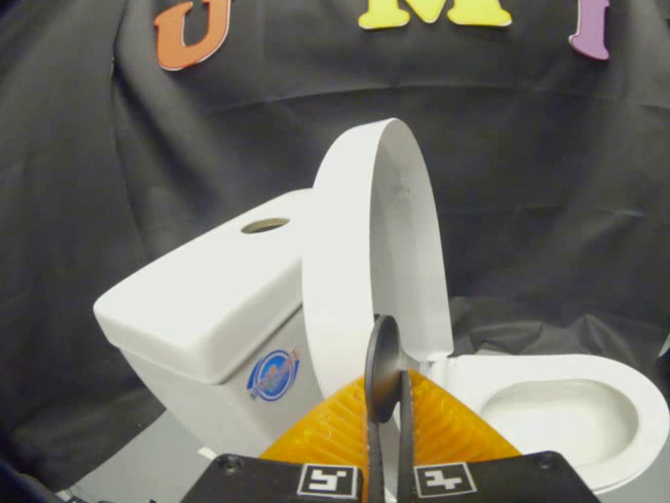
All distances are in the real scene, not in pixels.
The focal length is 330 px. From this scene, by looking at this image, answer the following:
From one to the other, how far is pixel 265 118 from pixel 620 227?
1.13 meters

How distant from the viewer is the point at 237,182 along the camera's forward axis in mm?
947

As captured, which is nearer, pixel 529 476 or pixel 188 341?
pixel 529 476

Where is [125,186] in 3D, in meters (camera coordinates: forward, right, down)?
(0.995, -0.794, -0.264)

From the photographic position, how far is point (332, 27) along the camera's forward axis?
0.67m

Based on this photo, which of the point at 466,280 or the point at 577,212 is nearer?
the point at 577,212

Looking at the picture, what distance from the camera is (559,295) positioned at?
0.89 metres

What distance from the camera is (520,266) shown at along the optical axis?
903 millimetres

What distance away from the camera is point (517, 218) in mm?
845

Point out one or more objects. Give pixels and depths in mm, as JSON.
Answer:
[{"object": "tank", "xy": [208, 299], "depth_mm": 194}, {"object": "round sticker", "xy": [272, 375], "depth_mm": 205}]

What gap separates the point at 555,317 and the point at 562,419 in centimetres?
67.5

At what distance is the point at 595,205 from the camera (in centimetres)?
73.1

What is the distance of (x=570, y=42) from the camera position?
0.51 metres

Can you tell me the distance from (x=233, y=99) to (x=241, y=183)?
0.30 metres

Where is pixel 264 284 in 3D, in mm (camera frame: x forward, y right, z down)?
(208, -46, 24)

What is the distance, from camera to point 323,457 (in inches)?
3.33

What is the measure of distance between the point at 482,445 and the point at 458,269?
38.04 inches

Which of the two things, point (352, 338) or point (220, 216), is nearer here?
point (352, 338)
